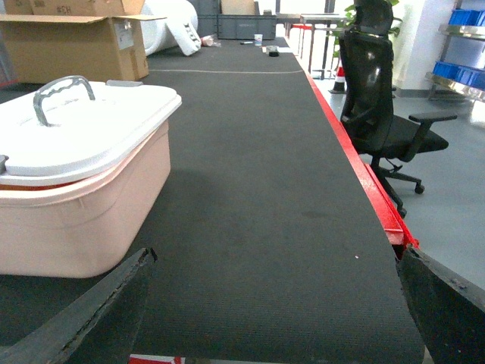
claw tip to the thin grey handle @ [78, 80] distance: 0.45 meters
